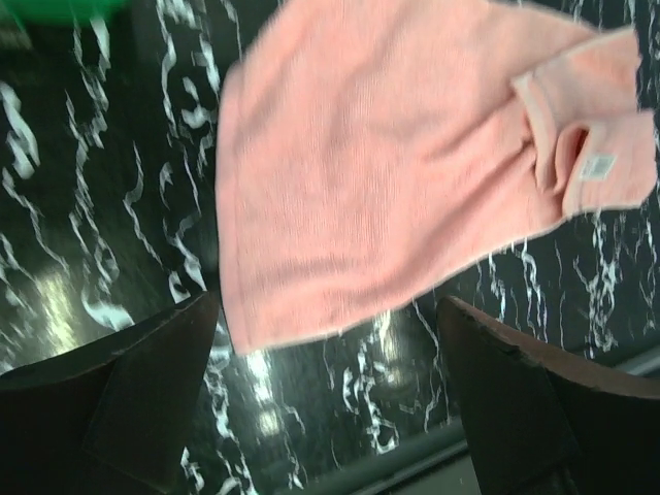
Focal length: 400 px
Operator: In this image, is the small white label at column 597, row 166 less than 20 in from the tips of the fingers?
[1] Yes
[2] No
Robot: [1] Yes
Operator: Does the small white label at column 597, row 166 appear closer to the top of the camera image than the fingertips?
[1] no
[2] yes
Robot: [2] yes
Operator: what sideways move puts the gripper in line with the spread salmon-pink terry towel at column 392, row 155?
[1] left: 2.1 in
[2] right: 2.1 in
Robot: [2] right: 2.1 in
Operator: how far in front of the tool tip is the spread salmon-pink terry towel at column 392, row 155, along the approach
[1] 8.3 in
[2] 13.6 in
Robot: [1] 8.3 in
